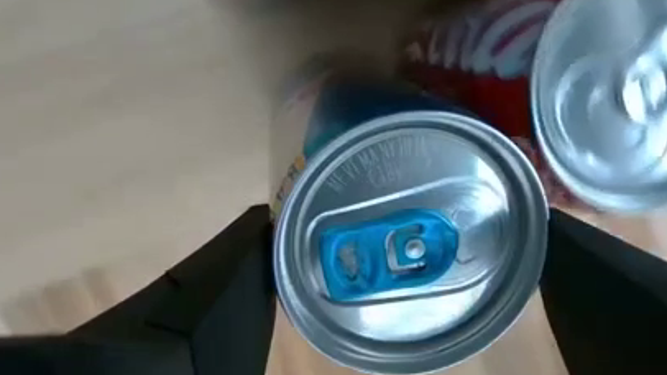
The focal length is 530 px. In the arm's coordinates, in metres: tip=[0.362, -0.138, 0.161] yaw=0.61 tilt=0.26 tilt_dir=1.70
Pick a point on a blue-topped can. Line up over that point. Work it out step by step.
Blue-topped can: at (408, 244)
Going straight down, the gripper lands at: (420, 227)
Error right in the picture ≈ -0.005 m
Error up in the picture ≈ 0.001 m
Picture right, in the arm's axes = (cos(yaw), sin(yaw)) = (cos(0.61), sin(0.61)) = (0.820, 0.573)
Picture up, in the arm's axes = (-sin(yaw), cos(yaw)) = (-0.573, 0.820)
Move = error right * picture right + error up * picture up = -0.005 * (0.820, 0.573) + 0.001 * (-0.573, 0.820) = (-0.005, -0.002) m
Target = tip + move = (0.362, -0.138) + (-0.005, -0.002) = (0.357, -0.140) m
Distance to move = sqrt((-0.005)^2 + (-0.002)^2) = 0.005 m
Lined up already (within 0.02 m)? 0.005 < 0.02, so yes
